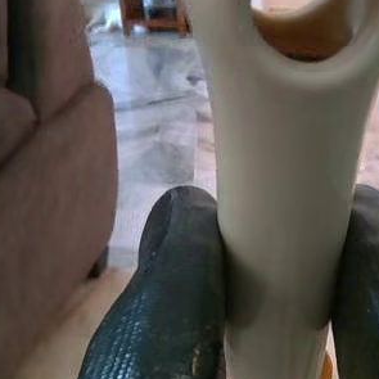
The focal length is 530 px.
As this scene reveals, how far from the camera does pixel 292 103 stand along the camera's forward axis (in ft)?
0.200

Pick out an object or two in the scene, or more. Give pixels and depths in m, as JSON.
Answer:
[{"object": "broom handle", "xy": [292, 138], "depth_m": 0.064}]

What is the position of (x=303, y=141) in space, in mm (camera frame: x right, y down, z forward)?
(14, -6, 64)

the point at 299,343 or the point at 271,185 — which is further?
the point at 299,343

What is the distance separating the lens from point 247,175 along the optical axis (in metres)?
0.070

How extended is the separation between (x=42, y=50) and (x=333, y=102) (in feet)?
2.826

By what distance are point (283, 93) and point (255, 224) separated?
0.069 ft

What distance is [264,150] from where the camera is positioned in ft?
0.218

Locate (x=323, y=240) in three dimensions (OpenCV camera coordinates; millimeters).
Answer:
(20, 8, 76)

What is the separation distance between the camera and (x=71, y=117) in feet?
2.968

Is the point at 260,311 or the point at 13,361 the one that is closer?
the point at 260,311

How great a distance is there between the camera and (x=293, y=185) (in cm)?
6.9

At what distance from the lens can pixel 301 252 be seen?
0.076 metres

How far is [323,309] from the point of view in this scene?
86 millimetres

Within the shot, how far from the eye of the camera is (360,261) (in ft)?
0.248

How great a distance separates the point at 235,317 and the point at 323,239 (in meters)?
0.022

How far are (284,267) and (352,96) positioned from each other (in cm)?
2.8

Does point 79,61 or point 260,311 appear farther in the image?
point 79,61
